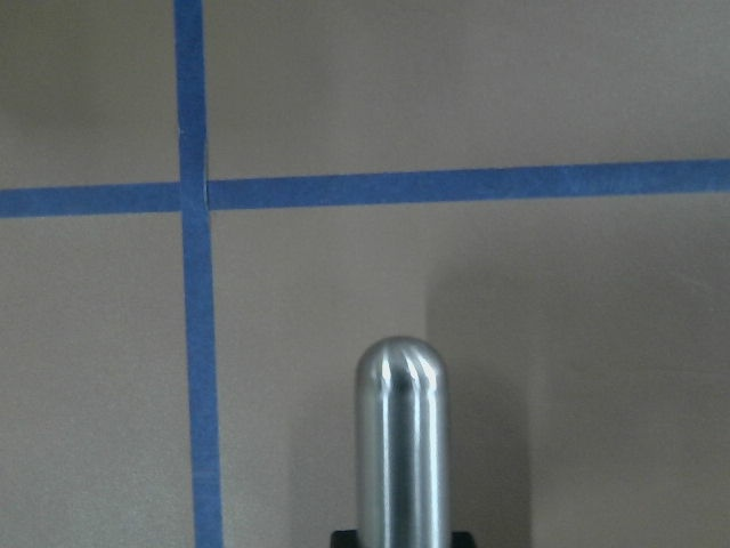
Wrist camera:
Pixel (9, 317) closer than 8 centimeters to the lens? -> No
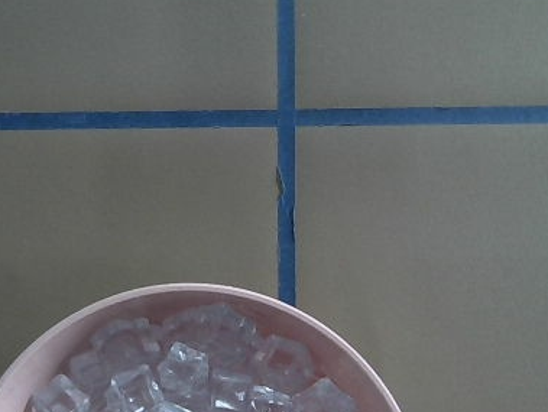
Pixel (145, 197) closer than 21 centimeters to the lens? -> No
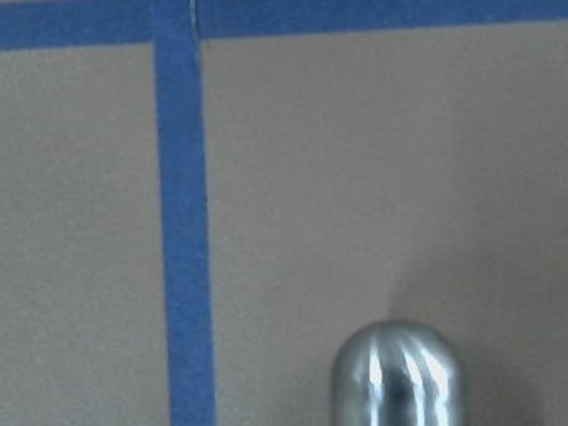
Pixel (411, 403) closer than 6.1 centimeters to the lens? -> No
